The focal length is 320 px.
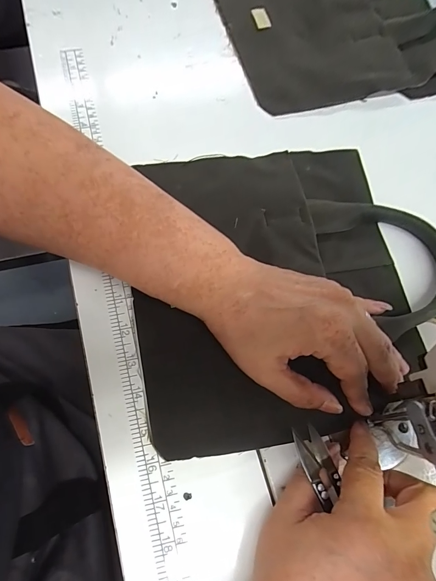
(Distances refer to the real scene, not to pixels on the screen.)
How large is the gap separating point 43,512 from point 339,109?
0.508 metres

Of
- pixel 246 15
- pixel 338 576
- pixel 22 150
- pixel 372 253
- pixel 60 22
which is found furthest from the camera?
pixel 246 15

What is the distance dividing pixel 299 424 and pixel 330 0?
460mm

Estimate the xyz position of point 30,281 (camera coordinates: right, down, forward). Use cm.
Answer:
(-62.1, -2.0, 101.6)

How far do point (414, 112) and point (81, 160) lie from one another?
0.365m

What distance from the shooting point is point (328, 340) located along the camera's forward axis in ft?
0.655

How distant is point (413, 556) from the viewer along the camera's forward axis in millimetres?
152

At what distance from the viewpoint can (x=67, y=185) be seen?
0.656ft

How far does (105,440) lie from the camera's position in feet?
0.648

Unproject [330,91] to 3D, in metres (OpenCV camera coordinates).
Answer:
(0.104, -0.185, 0.394)

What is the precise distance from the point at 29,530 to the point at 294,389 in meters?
0.284

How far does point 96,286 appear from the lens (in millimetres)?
249

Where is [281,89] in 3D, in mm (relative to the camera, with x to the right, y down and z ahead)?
(57, -190, 391)

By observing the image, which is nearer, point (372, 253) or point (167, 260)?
point (167, 260)

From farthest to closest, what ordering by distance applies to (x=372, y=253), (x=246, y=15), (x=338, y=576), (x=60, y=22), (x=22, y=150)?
1. (x=246, y=15)
2. (x=60, y=22)
3. (x=372, y=253)
4. (x=22, y=150)
5. (x=338, y=576)

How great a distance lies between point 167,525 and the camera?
7.09 inches

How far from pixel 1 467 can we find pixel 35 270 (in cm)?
91.5

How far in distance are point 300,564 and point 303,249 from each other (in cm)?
22.4

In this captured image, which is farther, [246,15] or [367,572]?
[246,15]

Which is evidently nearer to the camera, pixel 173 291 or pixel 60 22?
pixel 173 291

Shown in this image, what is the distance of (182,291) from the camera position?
0.715 feet

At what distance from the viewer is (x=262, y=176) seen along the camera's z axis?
12.72 inches

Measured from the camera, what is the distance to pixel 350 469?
18.9 centimetres
